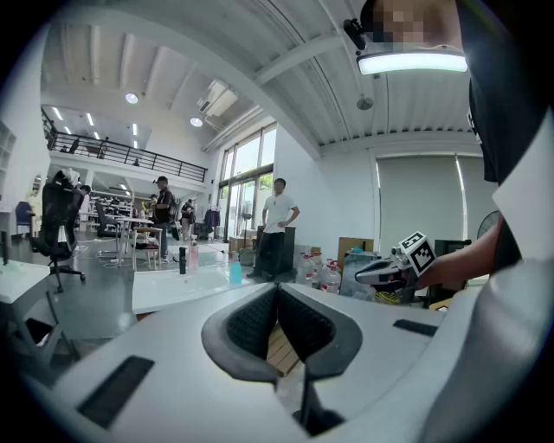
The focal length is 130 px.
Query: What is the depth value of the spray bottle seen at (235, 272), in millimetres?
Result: approx. 754 millimetres
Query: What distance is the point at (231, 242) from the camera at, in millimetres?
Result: approx. 3502 millimetres
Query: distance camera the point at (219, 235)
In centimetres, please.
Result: approx. 585.0 centimetres
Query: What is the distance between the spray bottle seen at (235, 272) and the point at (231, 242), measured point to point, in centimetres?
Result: approx. 293.8 centimetres
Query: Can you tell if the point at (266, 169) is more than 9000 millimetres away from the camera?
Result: no
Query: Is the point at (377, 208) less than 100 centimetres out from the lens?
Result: no
